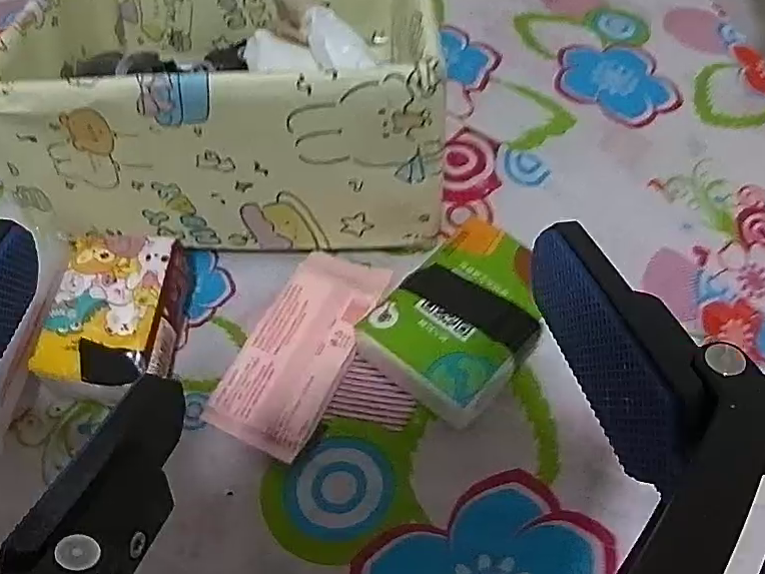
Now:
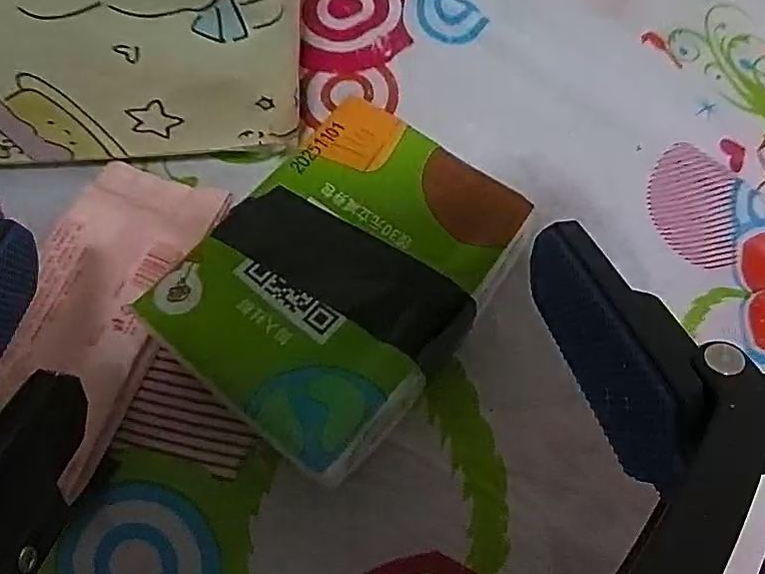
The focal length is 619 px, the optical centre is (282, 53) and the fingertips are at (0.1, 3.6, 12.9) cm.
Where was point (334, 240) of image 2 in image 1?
[467, 290]
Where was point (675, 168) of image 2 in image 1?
[660, 262]
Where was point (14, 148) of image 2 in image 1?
[252, 238]
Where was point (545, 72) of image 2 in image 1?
[583, 205]
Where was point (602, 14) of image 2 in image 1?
[623, 167]
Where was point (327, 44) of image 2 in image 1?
[448, 184]
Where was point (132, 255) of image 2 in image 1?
[340, 304]
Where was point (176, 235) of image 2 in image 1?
[365, 294]
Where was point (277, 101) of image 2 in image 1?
[431, 217]
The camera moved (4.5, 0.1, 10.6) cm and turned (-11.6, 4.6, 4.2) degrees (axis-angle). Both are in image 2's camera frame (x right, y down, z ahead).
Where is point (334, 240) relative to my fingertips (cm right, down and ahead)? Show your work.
Same point in image 1: (467, 290)
Lens distortion: too large to triangulate
Depth ≈ 11.8 cm
Right of the camera = (x − centre x) × depth / focal length = (334 − 282) × 11.8 / 619 = 1.0 cm
Down from the camera = (y − centre y) × depth / focal length = (240 − 53) × 11.8 / 619 = 3.6 cm
Offset = (right, down, depth) − fingertips = (1.0, 3.6, 11.8) − (0.1, 3.6, 12.9) = (0.9, 0.0, -1.1) cm
Between the fingers? yes
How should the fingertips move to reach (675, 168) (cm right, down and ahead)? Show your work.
Same point in image 1: (660, 262)
Lens distortion: too large to triangulate
Depth ≈ 14.1 cm
Right of the camera ≈ 10.7 cm
Down from the camera ≈ 3.1 cm
Offset = (right, down, depth) − fingertips = (10.7, 3.1, 14.1) − (0.1, 3.6, 12.9) = (10.6, -0.5, 1.2) cm
Between the fingers? no
